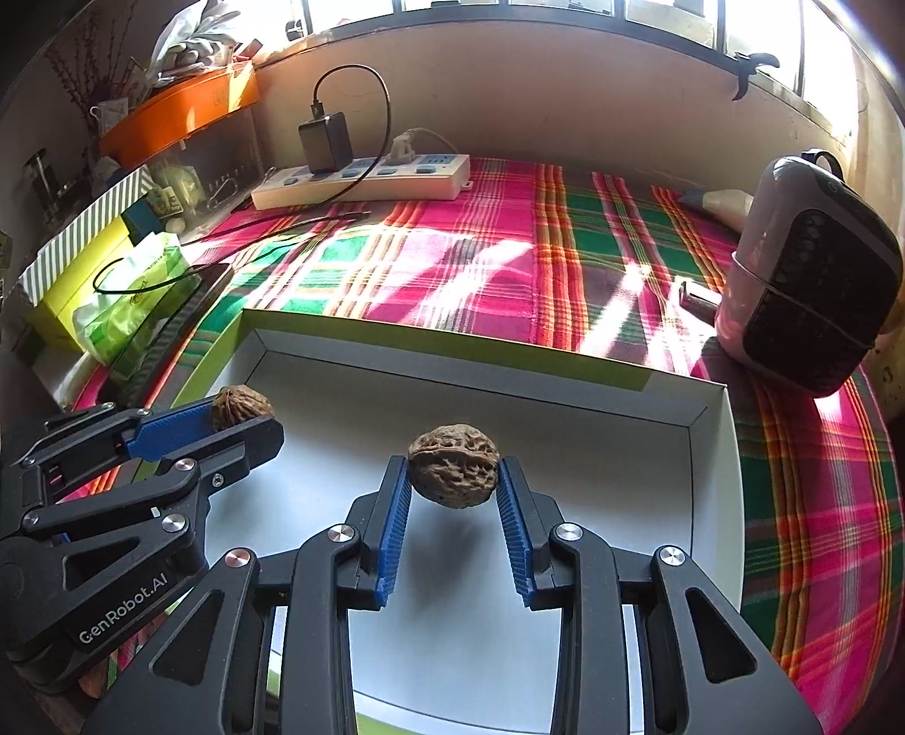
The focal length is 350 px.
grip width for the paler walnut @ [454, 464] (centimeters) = 2.9
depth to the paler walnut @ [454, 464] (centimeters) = 10.6
